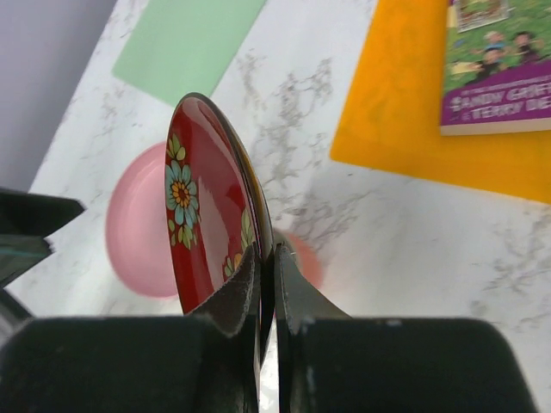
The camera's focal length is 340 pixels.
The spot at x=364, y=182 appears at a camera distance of 13.8in.
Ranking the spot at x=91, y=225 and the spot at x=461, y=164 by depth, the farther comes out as the spot at x=91, y=225.
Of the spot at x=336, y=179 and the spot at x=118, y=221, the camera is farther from the spot at x=118, y=221.
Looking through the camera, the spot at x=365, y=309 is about 12.8in away.
